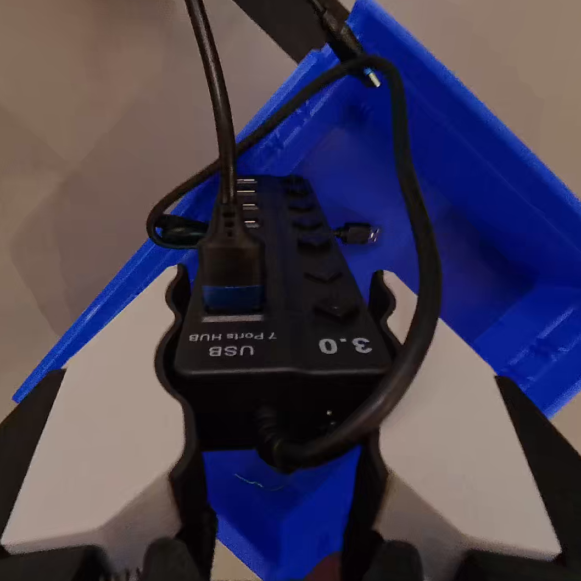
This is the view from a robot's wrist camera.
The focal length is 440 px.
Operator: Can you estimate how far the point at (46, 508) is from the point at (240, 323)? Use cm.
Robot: 5.1
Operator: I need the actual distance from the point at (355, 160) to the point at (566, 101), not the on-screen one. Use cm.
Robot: 14.4
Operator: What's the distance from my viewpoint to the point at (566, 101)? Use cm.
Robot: 31.0
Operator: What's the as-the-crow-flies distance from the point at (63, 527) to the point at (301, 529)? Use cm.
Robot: 29.3
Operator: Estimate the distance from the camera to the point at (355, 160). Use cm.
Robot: 31.8
